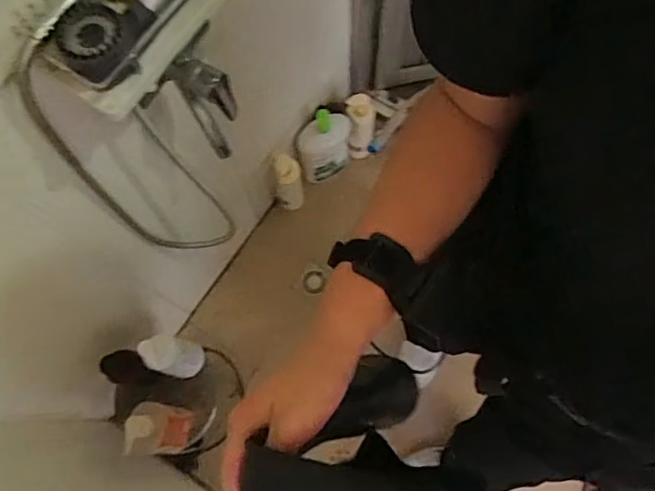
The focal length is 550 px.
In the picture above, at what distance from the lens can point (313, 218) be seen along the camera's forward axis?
1.66m

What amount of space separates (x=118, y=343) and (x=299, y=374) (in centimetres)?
105.1

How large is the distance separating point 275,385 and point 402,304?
0.371 ft

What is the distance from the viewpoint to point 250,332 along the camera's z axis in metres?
1.58

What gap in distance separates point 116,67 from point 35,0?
12.1 cm

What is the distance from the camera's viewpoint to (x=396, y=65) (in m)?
1.66

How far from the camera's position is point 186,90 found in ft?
2.62

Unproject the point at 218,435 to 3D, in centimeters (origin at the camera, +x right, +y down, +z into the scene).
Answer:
(-27.8, 48.4, 142.2)

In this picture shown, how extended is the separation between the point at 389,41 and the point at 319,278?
0.72 metres

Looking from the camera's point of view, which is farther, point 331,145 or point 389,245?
point 331,145

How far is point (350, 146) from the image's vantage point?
1.60 m

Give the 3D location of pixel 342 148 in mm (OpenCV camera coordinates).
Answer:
(43, -274, 1543)

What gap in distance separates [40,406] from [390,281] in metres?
0.96

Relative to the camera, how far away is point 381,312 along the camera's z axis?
41.0 cm

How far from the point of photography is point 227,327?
1.56 metres

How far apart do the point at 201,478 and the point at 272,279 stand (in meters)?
0.56

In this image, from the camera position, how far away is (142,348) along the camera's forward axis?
1.02 metres

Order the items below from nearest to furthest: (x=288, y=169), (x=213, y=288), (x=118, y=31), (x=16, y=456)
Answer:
(x=118, y=31) < (x=16, y=456) < (x=288, y=169) < (x=213, y=288)

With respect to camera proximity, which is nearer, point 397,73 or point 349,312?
point 349,312

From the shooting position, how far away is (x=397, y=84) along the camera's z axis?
1.70m

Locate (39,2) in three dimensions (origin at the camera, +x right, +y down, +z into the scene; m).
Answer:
(-0.310, -0.261, 0.575)

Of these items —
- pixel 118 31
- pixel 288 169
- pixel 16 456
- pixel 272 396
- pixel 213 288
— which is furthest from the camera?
pixel 213 288
